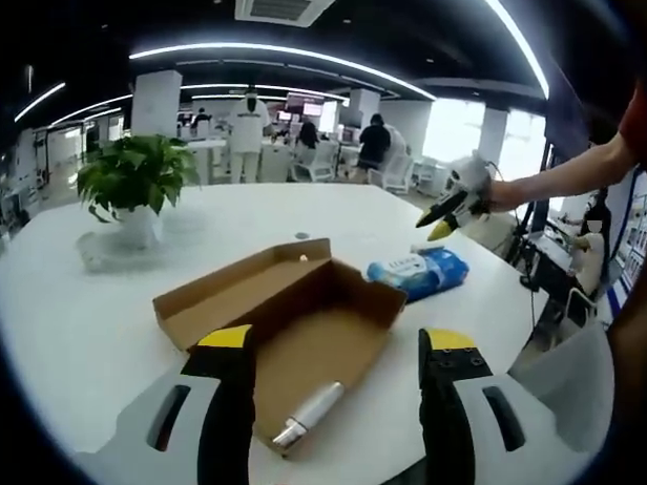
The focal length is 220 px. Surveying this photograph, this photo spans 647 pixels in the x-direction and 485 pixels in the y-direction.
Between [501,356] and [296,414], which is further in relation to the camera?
[501,356]

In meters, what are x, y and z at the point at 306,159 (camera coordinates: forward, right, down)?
(2.972, -0.249, -1.170)

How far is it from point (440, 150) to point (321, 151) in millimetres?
3641

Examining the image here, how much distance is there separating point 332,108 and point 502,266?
254.24 inches

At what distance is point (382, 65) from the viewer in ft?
12.276

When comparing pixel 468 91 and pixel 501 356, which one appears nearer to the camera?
pixel 501 356

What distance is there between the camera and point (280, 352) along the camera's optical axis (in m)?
0.306

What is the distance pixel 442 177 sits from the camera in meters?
4.333

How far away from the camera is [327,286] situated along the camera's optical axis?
40.7cm

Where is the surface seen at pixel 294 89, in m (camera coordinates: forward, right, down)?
(5.567, -0.922, -4.616)

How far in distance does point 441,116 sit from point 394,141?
2.986m

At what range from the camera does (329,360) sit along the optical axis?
304mm

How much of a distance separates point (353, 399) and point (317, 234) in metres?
0.484

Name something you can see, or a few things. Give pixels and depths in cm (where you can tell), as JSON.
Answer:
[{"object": "white tube", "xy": [312, 410], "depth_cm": 20.7}, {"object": "potted green plant", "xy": [133, 176]}, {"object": "soft blue wipes pack", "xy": [419, 272], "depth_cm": 42.9}, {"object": "white round table", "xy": [81, 329]}, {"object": "brown cardboard shoe box", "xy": [301, 308], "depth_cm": 36.9}]

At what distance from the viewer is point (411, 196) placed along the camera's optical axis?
4350 mm

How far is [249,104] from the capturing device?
2214 mm

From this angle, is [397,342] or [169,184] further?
[169,184]

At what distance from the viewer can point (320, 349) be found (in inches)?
12.64
